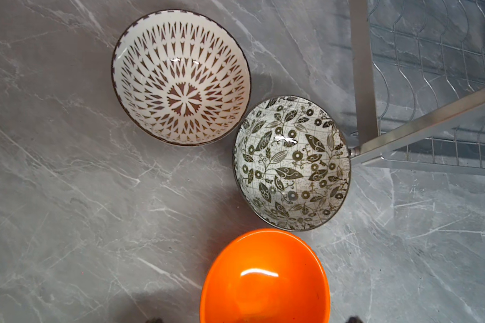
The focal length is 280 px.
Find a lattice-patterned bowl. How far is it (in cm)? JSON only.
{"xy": [180, 77], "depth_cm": 27.6}
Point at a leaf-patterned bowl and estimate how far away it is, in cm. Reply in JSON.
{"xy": [292, 163], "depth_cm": 30.2}
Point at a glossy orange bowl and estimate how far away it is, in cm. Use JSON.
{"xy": [264, 306], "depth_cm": 26.5}
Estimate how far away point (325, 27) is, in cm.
36.0
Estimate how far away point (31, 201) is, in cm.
23.6
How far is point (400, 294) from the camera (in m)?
0.332
